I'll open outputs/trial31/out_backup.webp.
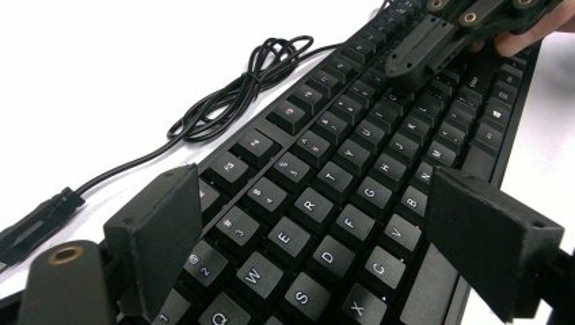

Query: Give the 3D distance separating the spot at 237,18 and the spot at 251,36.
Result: 3 cm.
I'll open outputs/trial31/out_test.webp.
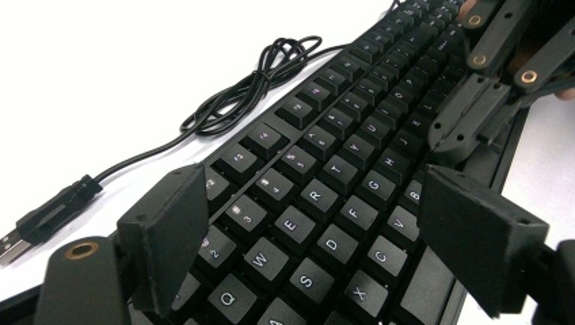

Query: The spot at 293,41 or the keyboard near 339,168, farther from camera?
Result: The spot at 293,41.
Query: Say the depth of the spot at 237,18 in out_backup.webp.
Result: 25 cm.
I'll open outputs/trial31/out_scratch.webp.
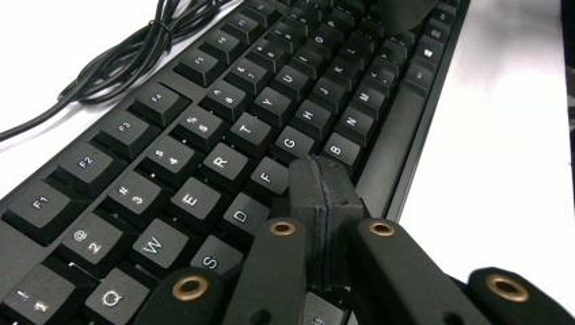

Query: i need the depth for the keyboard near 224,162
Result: 12 cm.
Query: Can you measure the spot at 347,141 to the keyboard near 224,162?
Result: 6 cm.
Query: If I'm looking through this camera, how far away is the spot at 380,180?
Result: 13 cm.
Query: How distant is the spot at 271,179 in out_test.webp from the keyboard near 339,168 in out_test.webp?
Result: 3 cm.
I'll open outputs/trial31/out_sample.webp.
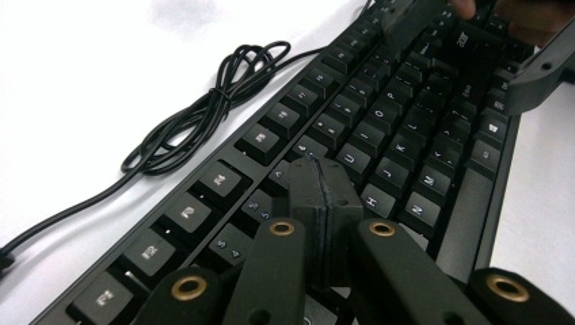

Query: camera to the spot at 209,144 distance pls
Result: 16 cm.
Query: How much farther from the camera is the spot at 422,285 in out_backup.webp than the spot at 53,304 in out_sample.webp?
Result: 2 cm.
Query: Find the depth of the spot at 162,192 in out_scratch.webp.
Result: 11 cm.
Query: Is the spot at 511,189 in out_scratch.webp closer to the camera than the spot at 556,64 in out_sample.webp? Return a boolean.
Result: False
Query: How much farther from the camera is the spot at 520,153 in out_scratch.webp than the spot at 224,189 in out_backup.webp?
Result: 4 cm.
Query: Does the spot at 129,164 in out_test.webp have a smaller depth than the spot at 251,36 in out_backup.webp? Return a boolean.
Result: True
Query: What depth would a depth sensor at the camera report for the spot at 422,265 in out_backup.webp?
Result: 12 cm.
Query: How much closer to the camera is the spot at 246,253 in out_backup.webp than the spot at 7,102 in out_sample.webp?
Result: 4 cm.
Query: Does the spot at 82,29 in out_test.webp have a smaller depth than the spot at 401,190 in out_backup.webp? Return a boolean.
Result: False
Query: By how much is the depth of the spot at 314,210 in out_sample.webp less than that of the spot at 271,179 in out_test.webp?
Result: 6 cm.
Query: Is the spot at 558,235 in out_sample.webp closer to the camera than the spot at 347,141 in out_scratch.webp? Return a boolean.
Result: False
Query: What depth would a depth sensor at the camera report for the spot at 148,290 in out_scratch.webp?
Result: 9 cm.
